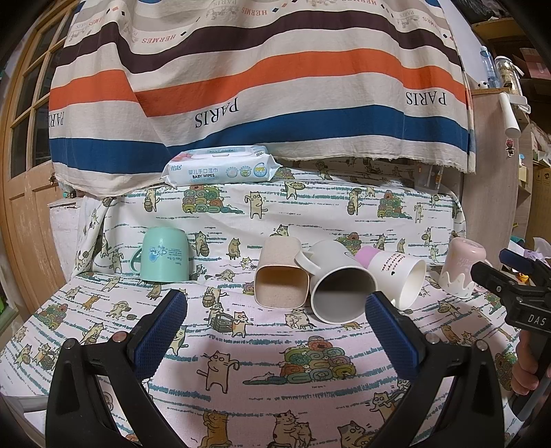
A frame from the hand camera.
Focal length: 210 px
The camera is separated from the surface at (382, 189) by 41.5cm.
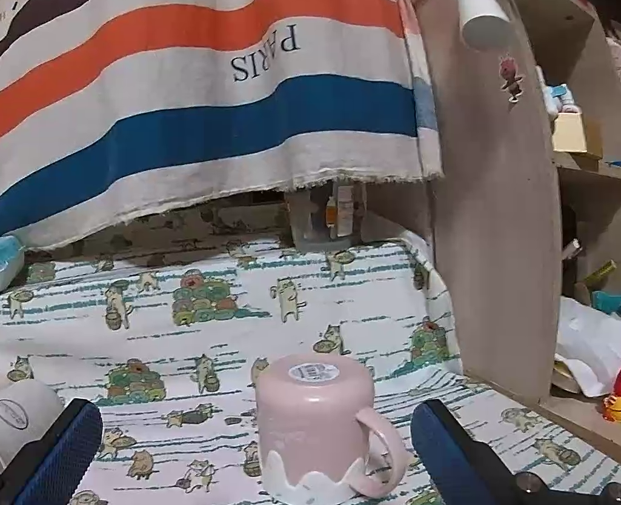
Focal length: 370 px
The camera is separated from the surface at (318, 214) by 44.0cm.
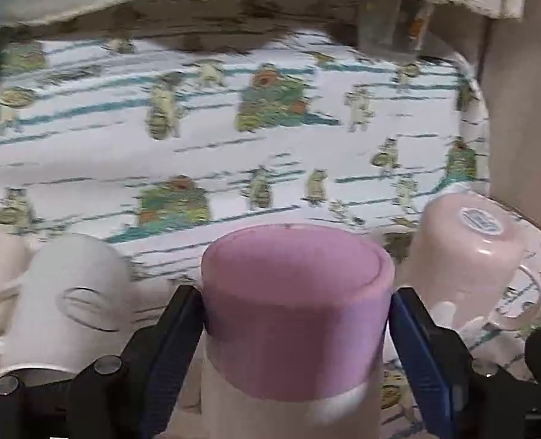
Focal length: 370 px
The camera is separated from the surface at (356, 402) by 10.3cm.
